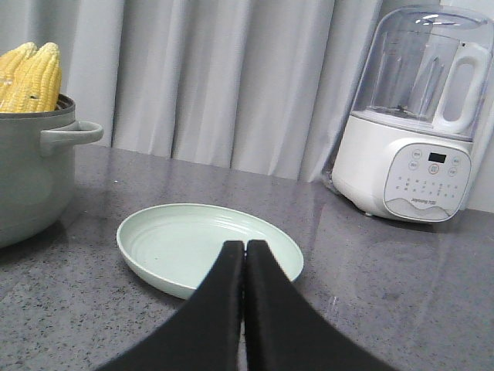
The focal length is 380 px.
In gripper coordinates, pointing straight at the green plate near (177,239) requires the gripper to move down.
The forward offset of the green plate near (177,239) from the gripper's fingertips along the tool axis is 28.2 centimeters.
